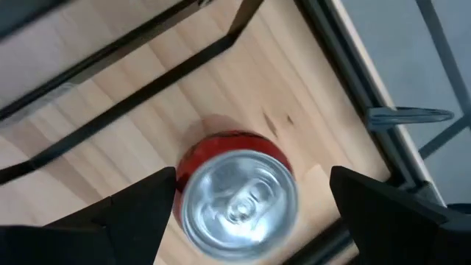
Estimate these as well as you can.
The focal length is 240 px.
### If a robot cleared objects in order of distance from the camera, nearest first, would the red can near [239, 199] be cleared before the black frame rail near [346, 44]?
yes

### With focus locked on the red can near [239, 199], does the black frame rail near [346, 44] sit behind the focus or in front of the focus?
behind the focus

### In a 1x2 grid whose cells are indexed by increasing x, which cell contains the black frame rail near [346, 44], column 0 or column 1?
column 1

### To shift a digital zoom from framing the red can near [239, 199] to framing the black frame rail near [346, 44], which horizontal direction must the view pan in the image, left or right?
right

